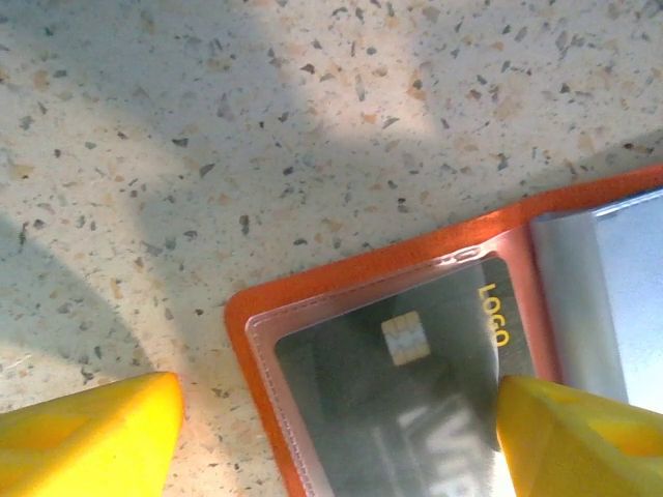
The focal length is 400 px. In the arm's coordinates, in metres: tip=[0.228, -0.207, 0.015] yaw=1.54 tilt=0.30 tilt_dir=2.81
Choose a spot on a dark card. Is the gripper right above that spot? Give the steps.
Dark card: pixel (392, 380)
Spot straight below the gripper: (335, 389)
Gap right in the picture ~ 0.013 m
Gap up in the picture ~ 0.002 m
Picture right, in the arm's axes = (cos(yaw), sin(yaw)) = (cos(1.54), sin(1.54)) = (0.031, 1.000)
Picture up, in the arm's axes = (-sin(yaw), cos(yaw)) = (-1.000, 0.031)
Move = gap right * picture right + gap up * picture up = 0.013 * (0.031, 1.000) + 0.002 * (-1.000, 0.031) = (-0.002, 0.013) m
Goal = tip + move = (0.228, -0.207) + (-0.002, 0.013) = (0.226, -0.194) m
Length of the move = sqrt((-0.002)**2 + 0.013**2) = 0.013 m
Lined up (within 0.02 m)? 0.013 < 0.02, so yes
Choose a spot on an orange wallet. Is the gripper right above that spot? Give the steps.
Orange wallet: pixel (369, 364)
Spot straight below the gripper: (335, 389)
Gap right in the picture ~ 0.008 m
Gap up in the picture ~ 0.006 m
Picture right, in the arm's axes = (cos(yaw), sin(yaw)) = (cos(1.54), sin(1.54)) = (0.031, 1.000)
Picture up, in the arm's axes = (-sin(yaw), cos(yaw)) = (-1.000, 0.031)
Move = gap right * picture right + gap up * picture up = 0.008 * (0.031, 1.000) + 0.006 * (-1.000, 0.031) = (-0.006, 0.008) m
Goal = tip + move = (0.228, -0.207) + (-0.006, 0.008) = (0.222, -0.199) m
Length of the move = sqrt((-0.006)**2 + 0.008**2) = 0.010 m
Lined up (within 0.02 m)? 0.010 < 0.02, so yes
